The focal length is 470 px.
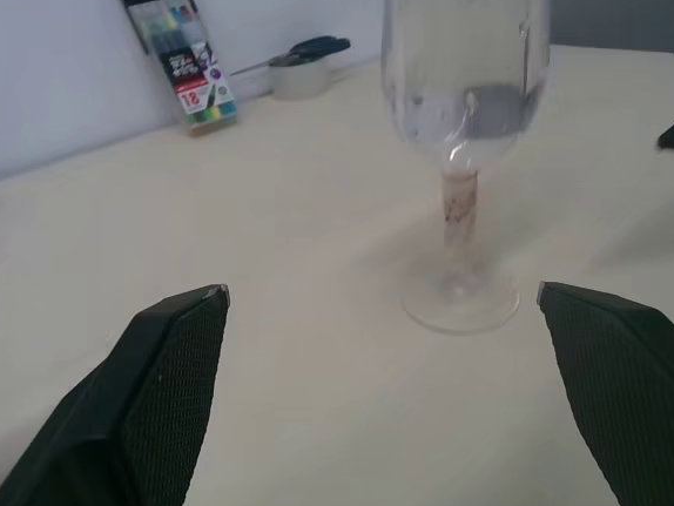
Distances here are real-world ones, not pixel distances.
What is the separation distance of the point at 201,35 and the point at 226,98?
0.267 ft

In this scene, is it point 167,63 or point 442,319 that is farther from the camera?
point 167,63

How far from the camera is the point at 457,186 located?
0.217 meters

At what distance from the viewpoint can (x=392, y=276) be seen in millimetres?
287

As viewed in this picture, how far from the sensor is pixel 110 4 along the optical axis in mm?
562

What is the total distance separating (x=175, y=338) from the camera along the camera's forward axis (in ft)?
0.245

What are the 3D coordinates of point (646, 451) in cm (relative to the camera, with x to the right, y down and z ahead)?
(4.6, 2.9, 6.6)

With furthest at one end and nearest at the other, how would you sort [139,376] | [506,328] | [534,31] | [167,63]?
1. [167,63]
2. [506,328]
3. [534,31]
4. [139,376]

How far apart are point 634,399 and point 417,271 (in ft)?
0.714

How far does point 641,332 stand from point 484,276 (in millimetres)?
207

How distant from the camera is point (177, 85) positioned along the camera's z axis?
0.560 meters

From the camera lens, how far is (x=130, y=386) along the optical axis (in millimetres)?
63

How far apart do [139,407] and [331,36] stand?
0.763 metres

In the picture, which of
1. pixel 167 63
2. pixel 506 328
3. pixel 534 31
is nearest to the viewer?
pixel 534 31

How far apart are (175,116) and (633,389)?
67.3 centimetres

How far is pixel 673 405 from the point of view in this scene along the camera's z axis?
61 millimetres

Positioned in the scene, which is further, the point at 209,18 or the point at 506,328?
the point at 209,18

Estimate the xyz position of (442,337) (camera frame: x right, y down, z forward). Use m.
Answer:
(0.055, 0.044, 0.239)

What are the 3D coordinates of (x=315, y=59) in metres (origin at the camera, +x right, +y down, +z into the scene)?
(-0.030, -0.272, 0.651)

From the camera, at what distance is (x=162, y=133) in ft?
2.044

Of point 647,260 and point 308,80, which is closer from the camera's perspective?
point 647,260

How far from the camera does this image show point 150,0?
0.565 metres

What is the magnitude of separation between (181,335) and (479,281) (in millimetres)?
222
